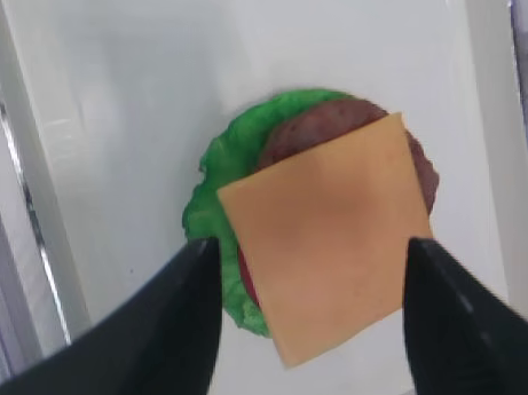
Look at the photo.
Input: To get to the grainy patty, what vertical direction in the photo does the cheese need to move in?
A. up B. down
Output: A
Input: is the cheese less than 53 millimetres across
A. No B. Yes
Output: A
